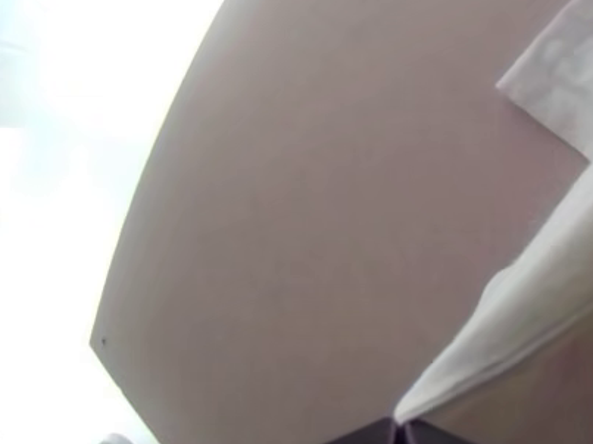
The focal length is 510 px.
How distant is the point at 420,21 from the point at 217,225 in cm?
19.7

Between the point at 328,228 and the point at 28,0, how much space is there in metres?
0.364

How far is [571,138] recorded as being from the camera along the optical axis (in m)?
0.218

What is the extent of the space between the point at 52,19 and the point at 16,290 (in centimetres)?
30.2

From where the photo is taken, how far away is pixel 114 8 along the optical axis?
45.5cm

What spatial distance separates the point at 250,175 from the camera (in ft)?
1.155

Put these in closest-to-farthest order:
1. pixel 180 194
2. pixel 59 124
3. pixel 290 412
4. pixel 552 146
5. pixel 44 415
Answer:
pixel 552 146 → pixel 290 412 → pixel 180 194 → pixel 59 124 → pixel 44 415

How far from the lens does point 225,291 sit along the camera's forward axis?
357 mm

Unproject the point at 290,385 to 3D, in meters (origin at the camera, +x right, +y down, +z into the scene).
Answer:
(-0.006, 0.104, 0.312)

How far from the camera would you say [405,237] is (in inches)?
10.70

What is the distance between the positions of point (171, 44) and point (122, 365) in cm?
30.2

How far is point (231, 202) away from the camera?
36.1cm

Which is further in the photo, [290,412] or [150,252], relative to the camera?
[150,252]

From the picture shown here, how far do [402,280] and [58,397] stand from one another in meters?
0.600

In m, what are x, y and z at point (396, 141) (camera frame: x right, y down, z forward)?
(0.055, -0.046, 0.282)

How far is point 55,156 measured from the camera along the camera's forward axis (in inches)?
19.55

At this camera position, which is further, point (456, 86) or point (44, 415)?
point (44, 415)

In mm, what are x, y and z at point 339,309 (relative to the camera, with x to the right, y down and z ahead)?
(25, 51, 294)

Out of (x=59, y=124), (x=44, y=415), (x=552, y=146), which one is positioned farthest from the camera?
(x=44, y=415)

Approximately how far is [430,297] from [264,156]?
0.501 ft

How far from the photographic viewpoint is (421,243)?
26.5cm

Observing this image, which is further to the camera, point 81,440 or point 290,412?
point 81,440

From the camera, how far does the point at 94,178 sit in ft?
1.764
